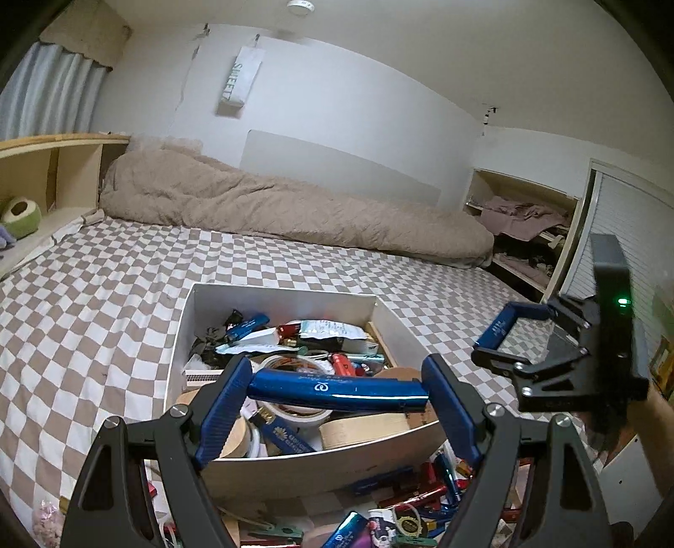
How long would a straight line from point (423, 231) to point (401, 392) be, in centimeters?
112.8 centimeters
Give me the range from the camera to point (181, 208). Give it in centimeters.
76.8 centimeters
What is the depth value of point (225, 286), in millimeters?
351 millimeters
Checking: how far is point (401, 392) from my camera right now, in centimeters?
10.1 centimeters
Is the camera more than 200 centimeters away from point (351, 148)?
Nope
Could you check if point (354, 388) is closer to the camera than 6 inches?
Yep
